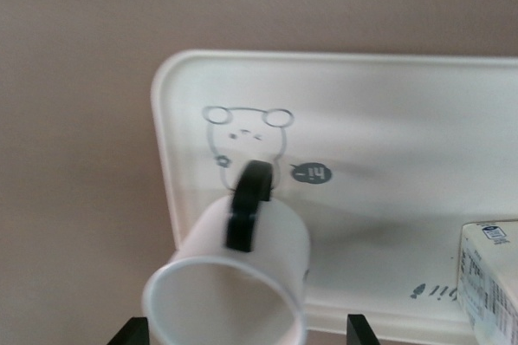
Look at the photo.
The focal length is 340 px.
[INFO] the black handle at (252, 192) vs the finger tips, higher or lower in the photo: Higher.
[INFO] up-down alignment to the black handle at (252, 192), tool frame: Up 0.063 m.
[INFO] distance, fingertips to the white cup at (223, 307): 0.085 m.
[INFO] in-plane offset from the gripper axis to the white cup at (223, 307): Left 0.025 m, then down 0.025 m.
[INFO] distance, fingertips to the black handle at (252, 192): 0.067 m.
